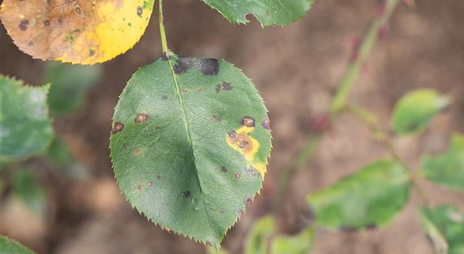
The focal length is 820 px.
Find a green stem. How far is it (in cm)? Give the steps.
Position in the image: (387, 145)
Edge pixels: (351, 104), (432, 205)
Apparent size = √((432 − 351)² + (205 − 104)²) = 129 px
Real size ≈ 4.5 cm
Distance = focal length × real size / apparent size = 820 × 4.5 / 129 = 28.6 cm
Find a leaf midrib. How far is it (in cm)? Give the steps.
Position in the image: (188, 136)
Edge pixels: (169, 52), (213, 236)
Apparent size = √((213 − 169)² + (236 − 52)²) = 189 px
Real size ≈ 4.6 cm
Distance = focal length × real size / apparent size = 820 × 4.6 / 189 = 20.0 cm
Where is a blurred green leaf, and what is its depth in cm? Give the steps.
Position in the image: (363, 197)
Edge pixels: (315, 216), (408, 180)
Apparent size = √((408 − 315)² + (216 − 180)²) = 100 px
Real size ≈ 3.2 cm
Distance = focal length × real size / apparent size = 820 × 3.2 / 100 = 26.2 cm
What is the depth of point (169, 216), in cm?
19.4
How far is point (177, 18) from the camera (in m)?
0.377
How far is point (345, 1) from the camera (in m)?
0.373
